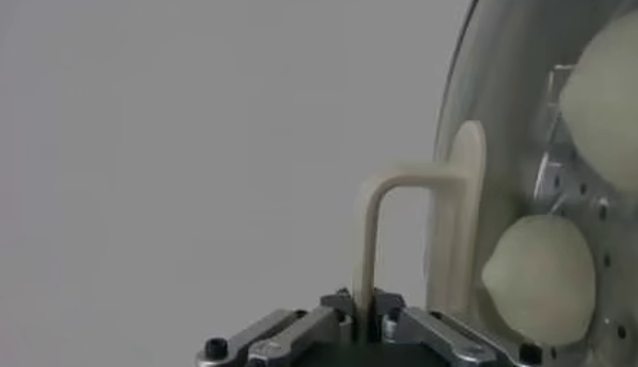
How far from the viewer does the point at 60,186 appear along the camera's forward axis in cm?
53.0

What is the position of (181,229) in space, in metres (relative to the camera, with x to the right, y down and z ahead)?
(-0.148, 0.050, 0.526)

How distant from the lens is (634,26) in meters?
0.186

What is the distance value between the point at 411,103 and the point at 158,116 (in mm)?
271

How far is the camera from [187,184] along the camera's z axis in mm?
523

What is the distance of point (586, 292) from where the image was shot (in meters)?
0.246

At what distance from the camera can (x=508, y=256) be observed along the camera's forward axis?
10.87 inches

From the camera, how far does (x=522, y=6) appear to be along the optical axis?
246 millimetres

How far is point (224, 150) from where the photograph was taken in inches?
20.43

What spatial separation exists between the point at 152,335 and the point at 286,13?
1.235 ft

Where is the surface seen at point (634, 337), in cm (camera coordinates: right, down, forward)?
(16.0, 7.8, 23.3)

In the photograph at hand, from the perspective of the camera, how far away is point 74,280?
21.15 inches

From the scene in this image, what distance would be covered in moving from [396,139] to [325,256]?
5.82 inches

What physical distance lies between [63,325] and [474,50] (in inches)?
20.39

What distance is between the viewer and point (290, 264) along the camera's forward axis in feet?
1.717

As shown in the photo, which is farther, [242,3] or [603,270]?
[242,3]

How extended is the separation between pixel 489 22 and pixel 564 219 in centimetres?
12.4

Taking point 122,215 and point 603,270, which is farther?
point 122,215

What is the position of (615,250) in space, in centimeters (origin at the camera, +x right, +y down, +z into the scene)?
(16.1, 3.6, 25.1)

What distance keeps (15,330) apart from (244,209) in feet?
0.966

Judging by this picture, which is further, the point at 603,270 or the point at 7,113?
the point at 7,113
